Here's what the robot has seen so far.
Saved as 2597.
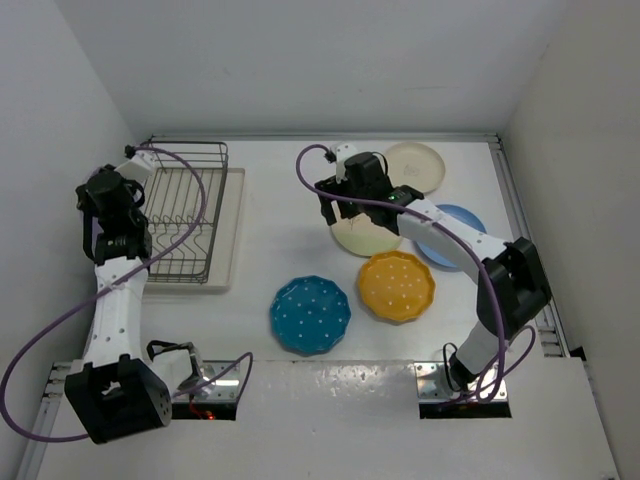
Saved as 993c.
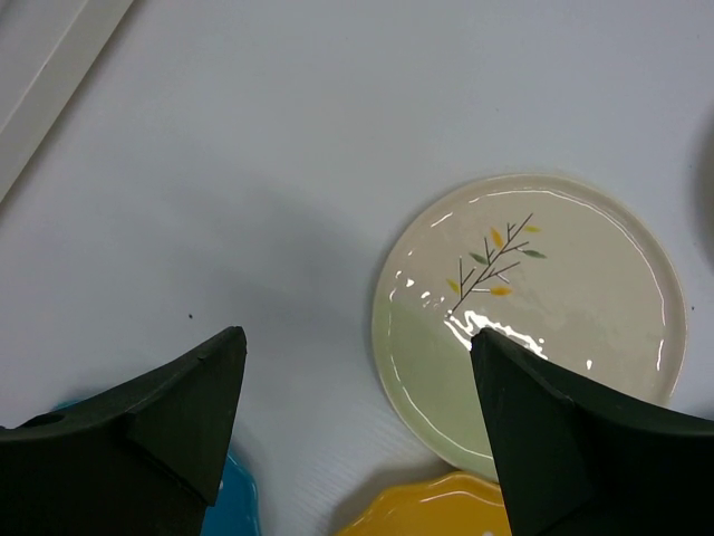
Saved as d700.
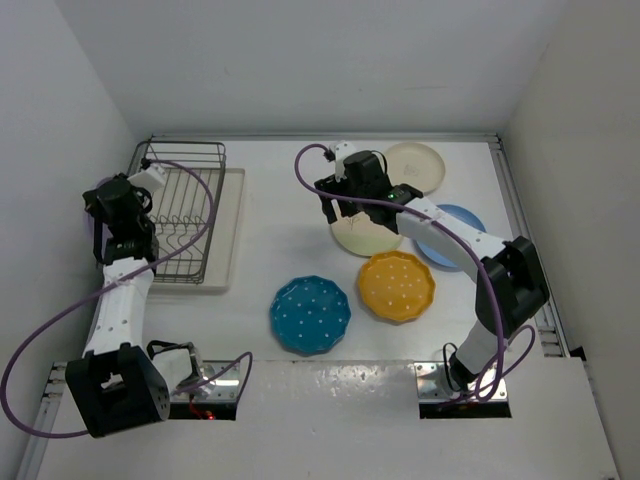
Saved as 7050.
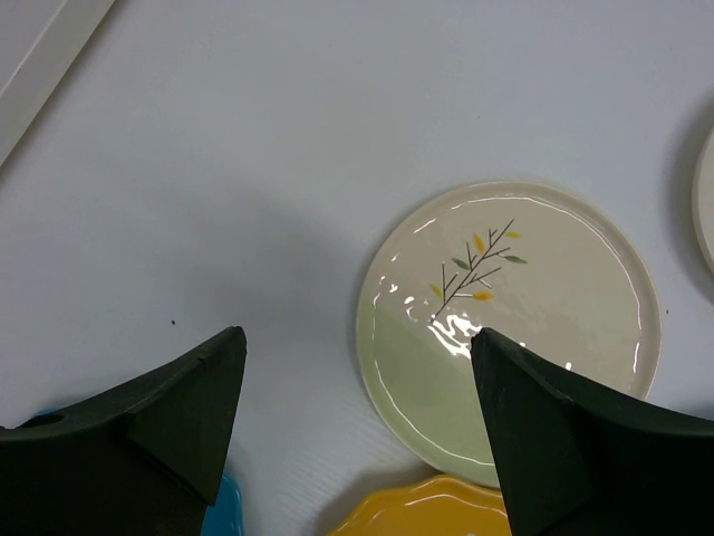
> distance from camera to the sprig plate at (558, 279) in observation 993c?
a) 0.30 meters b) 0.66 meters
a
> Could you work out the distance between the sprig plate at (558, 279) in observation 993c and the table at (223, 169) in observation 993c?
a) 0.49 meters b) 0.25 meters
b
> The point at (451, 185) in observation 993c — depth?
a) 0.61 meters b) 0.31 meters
b
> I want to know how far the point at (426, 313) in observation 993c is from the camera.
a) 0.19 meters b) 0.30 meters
b
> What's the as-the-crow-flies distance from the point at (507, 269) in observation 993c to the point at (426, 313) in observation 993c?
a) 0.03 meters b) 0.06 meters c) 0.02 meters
b
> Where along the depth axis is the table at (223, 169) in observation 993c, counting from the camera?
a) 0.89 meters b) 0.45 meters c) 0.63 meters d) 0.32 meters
d
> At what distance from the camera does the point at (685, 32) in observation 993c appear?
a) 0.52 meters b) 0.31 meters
b
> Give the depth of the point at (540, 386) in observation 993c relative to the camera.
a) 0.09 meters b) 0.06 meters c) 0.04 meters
a
